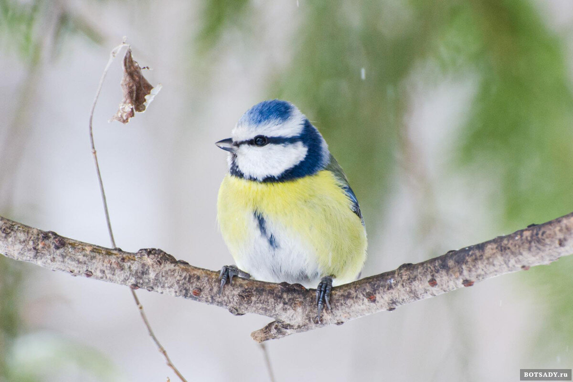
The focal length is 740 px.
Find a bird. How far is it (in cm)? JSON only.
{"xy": [287, 204], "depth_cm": 23.9}
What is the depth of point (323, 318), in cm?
21.1
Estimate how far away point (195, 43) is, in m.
0.219
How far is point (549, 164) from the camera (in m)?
0.199
